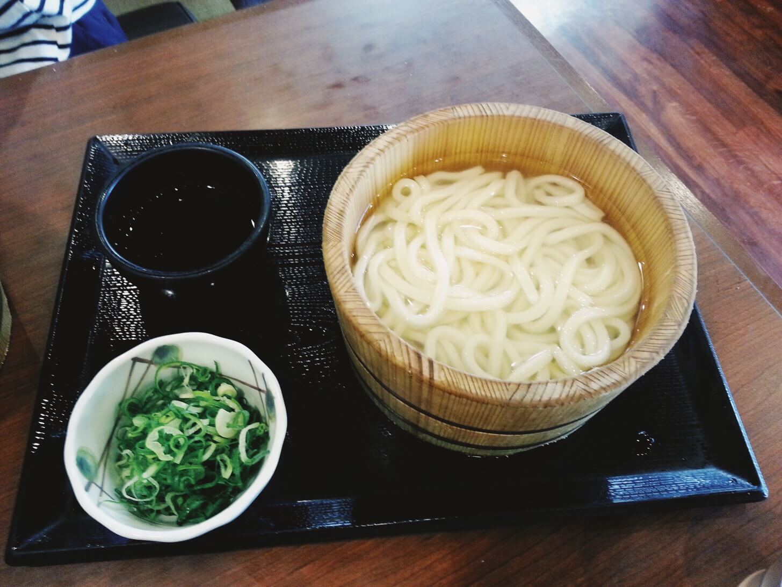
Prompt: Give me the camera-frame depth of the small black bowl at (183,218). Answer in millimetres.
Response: 459 millimetres or so.

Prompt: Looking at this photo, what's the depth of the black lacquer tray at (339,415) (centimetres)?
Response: Roughly 43.7 centimetres from the viewpoint.

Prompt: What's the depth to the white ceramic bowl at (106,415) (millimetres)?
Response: That's 392 millimetres.

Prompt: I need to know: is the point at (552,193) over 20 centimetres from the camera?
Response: yes

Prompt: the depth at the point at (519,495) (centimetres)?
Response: The depth is 40.8 centimetres.

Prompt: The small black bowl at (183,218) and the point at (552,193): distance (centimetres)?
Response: I get 23.2 centimetres.

